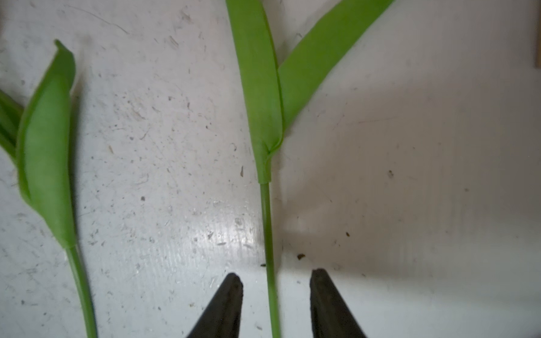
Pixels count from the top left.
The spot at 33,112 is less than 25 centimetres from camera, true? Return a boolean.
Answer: True
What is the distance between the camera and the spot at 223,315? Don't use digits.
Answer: Eight centimetres.
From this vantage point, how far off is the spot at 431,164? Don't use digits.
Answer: Ten centimetres.
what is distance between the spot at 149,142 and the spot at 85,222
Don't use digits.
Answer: Seven centimetres.
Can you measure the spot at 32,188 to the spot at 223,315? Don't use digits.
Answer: Fourteen centimetres.
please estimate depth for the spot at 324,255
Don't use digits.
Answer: Twelve centimetres.
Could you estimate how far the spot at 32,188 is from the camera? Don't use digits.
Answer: Twelve centimetres.
